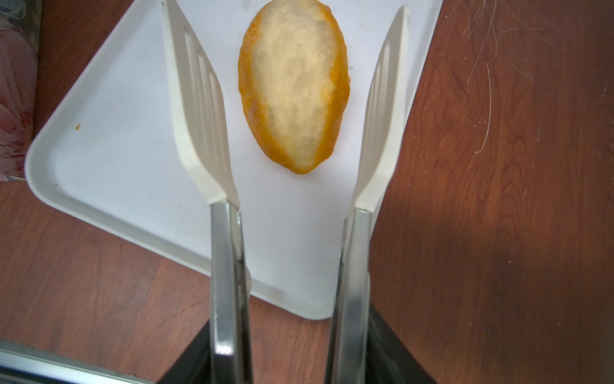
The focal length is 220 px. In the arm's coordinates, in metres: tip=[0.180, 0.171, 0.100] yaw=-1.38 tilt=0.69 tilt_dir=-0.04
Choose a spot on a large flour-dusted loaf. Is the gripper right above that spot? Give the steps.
Large flour-dusted loaf: pixel (293, 56)
Where the gripper would land: (277, 276)
Error right in the picture ≈ 0.000 m
Error up in the picture ≈ 0.145 m
Picture right, in the arm's axes = (cos(yaw), sin(yaw)) = (cos(-1.38), sin(-1.38)) = (0.190, -0.982)
Picture up, in the arm's axes = (-sin(yaw), cos(yaw)) = (0.982, 0.190)
Move = error right × picture right + error up × picture up = 0.000 × (0.190, -0.982) + 0.145 × (0.982, 0.190) = (0.142, 0.028) m
New position = tip + move = (0.180, 0.171) + (0.142, 0.028) = (0.322, 0.199) m
Distance to move = √(0.142² + 0.028²) = 0.145 m
Lined up (within 0.02 m)? 0.145 ≥ 0.02, so no
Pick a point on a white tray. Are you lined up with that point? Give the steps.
White tray: pixel (107, 172)
Where the gripper would land: (277, 276)
Error right in the picture ≈ -0.136 m
Error up in the picture ≈ 0.074 m
Picture right, in the arm's axes = (cos(yaw), sin(yaw)) = (cos(-1.38), sin(-1.38)) = (0.190, -0.982)
Picture up, in the arm's axes = (-sin(yaw), cos(yaw)) = (0.982, 0.190)
Move = error right × picture right + error up × picture up = -0.136 × (0.190, -0.982) + 0.074 × (0.982, 0.190) = (0.047, 0.148) m
New position = tip + move = (0.180, 0.171) + (0.047, 0.148) = (0.227, 0.319) m
Distance to move = √(0.047² + 0.148²) = 0.155 m
Lined up (within 0.02 m)? 0.155 ≥ 0.02, so no
